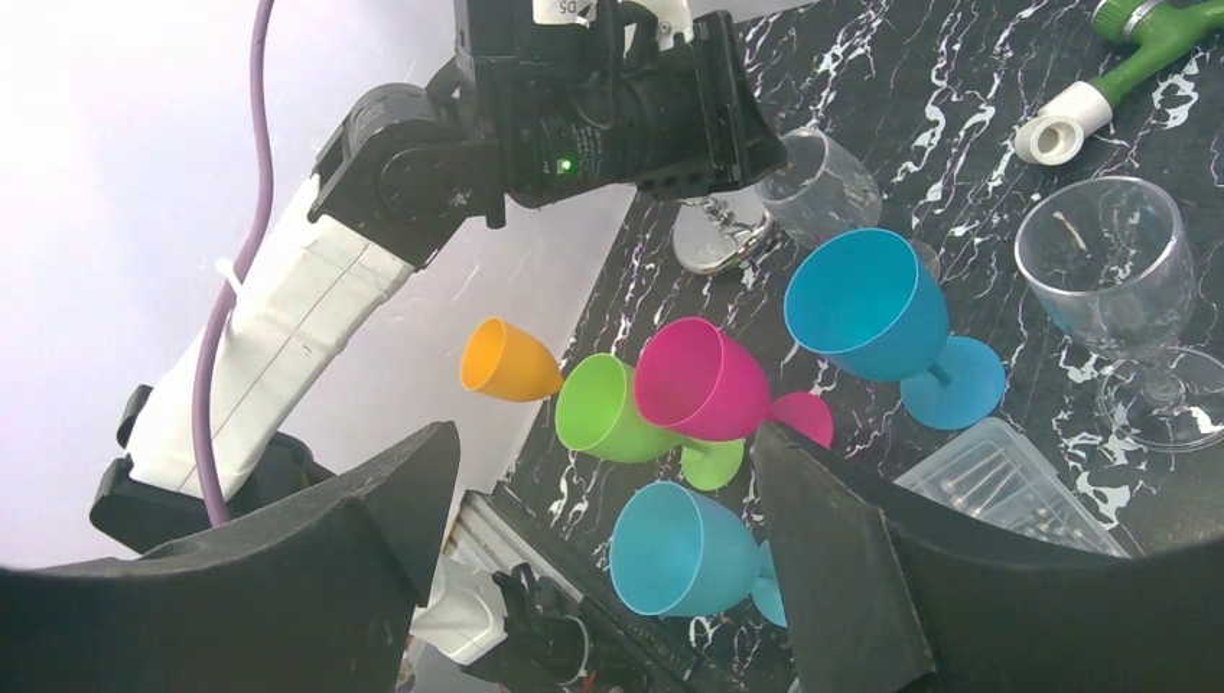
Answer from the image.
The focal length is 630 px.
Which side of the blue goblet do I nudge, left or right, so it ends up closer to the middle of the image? right
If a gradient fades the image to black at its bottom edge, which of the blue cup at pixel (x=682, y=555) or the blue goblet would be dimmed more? the blue cup
